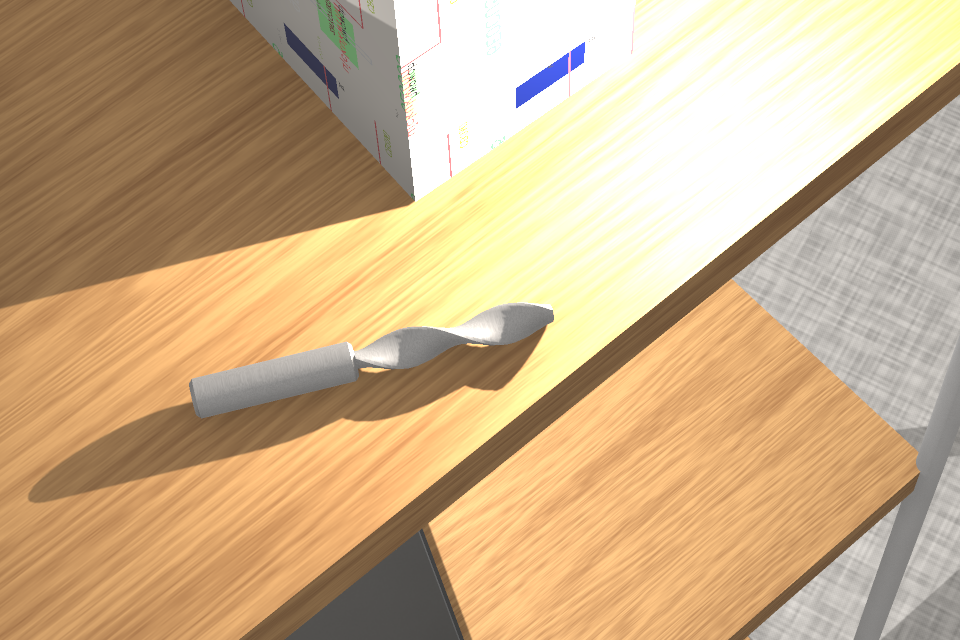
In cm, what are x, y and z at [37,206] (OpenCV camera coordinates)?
(-10.3, -2.6, 50.8)

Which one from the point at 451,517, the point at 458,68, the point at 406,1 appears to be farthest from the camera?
the point at 451,517

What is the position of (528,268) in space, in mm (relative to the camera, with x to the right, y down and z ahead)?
(11, -12, 496)

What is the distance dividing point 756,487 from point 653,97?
320mm

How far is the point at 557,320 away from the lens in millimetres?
490

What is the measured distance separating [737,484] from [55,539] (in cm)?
39.0

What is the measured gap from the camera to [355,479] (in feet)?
1.551

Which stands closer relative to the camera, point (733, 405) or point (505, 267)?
point (505, 267)

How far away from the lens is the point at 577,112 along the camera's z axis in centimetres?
51.6

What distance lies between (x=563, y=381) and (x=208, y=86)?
116 millimetres

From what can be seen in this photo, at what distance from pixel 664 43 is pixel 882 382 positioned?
70.3 cm

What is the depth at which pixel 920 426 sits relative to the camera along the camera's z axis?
118.4 cm

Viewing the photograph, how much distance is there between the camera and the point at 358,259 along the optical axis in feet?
1.637

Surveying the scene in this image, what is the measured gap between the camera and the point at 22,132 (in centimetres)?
51.8

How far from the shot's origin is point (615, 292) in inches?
19.40

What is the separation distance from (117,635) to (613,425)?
38.9 cm

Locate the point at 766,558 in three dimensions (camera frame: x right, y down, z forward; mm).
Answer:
(105, 87, 796)

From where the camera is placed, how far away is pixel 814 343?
1.210m

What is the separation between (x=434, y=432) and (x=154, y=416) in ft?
0.204

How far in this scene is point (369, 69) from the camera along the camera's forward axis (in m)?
0.475

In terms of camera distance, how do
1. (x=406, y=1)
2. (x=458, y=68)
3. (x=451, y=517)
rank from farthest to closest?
(x=451, y=517) > (x=458, y=68) > (x=406, y=1)

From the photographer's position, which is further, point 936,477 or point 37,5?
point 936,477
